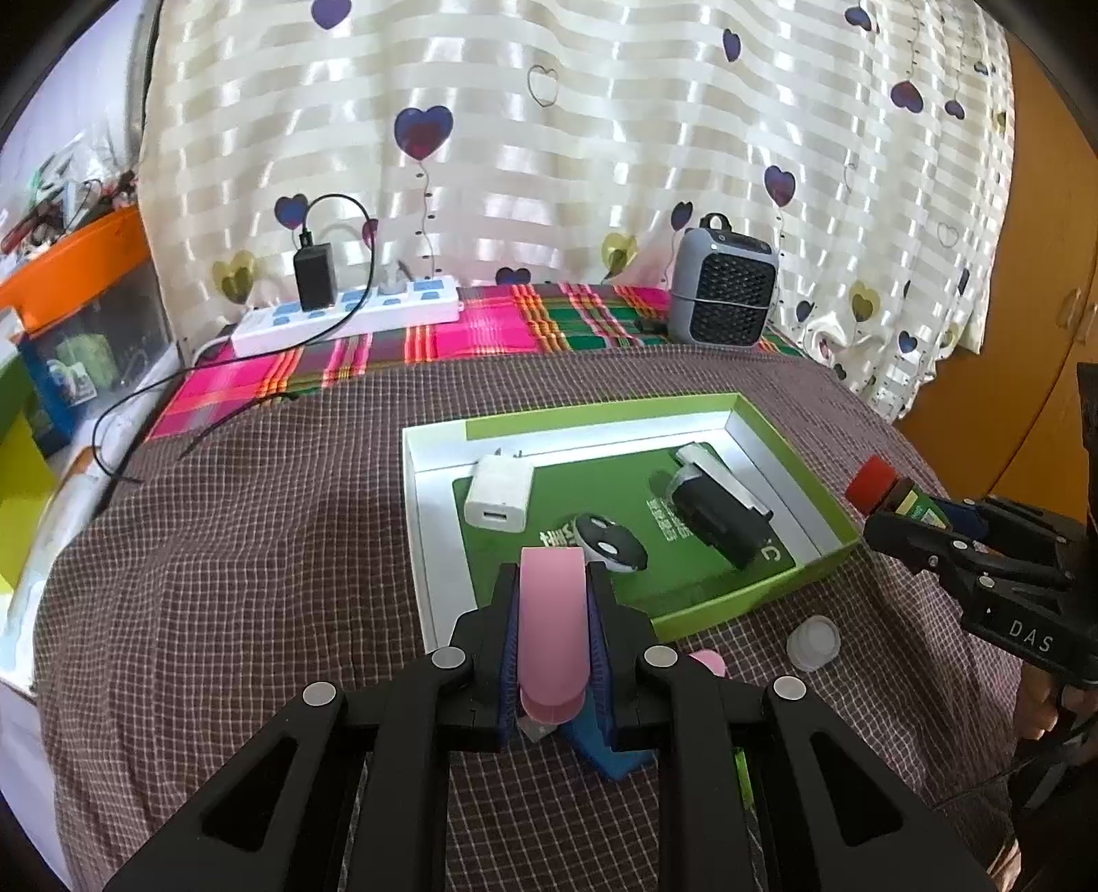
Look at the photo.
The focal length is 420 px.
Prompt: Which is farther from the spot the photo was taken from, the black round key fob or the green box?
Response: black round key fob

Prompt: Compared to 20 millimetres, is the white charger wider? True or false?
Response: true

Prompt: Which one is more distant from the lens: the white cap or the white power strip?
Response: white power strip

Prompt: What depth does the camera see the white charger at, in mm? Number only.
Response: 222

